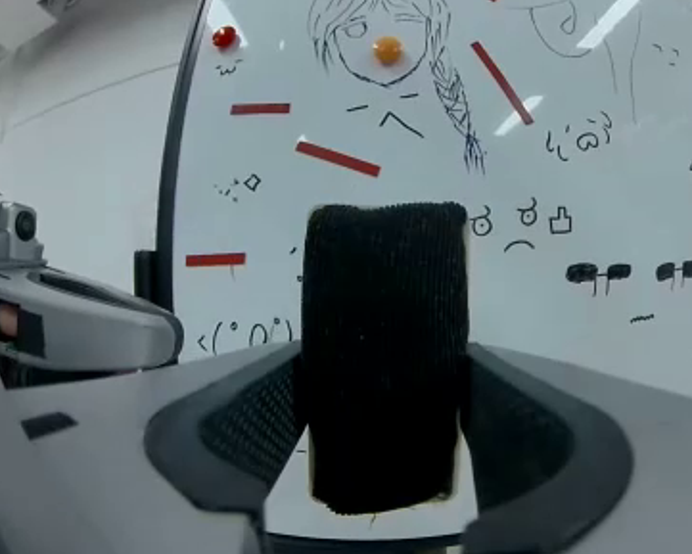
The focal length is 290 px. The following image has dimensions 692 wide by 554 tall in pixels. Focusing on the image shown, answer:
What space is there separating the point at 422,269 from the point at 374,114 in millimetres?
203

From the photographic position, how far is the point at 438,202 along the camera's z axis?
23.4 cm

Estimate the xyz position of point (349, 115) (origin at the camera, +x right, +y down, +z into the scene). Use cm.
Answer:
(0.1, -14.7, 23.9)

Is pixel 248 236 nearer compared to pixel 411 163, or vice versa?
pixel 411 163

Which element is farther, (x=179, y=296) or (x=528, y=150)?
(x=179, y=296)

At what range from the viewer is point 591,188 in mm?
212

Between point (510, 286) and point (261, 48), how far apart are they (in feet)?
1.142

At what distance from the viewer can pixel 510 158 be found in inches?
8.71

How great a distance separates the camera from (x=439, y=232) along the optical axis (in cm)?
9.3

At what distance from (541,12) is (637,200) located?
9.72 inches

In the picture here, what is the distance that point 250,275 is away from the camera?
263 millimetres

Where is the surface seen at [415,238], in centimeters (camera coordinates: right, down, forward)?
(2.3, -1.2, 9.3)

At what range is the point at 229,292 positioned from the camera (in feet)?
0.876

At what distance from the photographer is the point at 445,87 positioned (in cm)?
22.3

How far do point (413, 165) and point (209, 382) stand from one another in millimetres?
222

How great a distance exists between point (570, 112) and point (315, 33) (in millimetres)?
285

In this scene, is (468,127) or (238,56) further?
(238,56)

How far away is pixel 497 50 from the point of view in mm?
211

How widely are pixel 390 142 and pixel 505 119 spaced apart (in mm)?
116

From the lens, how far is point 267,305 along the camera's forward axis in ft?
0.862

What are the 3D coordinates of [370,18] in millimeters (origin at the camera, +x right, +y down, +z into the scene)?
(19, -269, 226)
